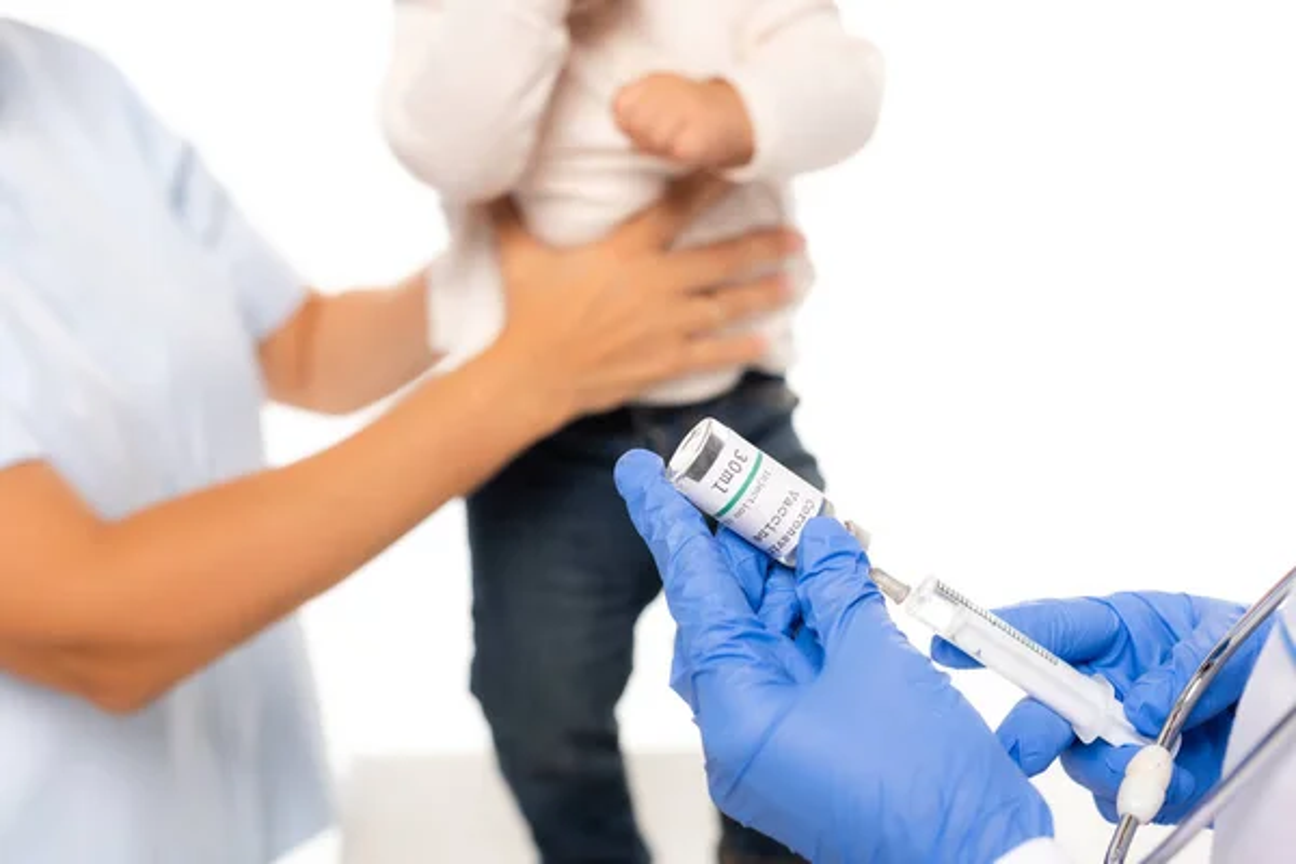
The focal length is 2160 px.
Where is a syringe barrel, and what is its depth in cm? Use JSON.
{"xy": [1022, 664], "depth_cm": 64.1}
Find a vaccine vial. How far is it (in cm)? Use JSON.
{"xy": [746, 489], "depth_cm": 64.6}
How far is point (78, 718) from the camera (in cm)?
68.4
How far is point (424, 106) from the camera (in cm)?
70.7
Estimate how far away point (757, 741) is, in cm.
60.5
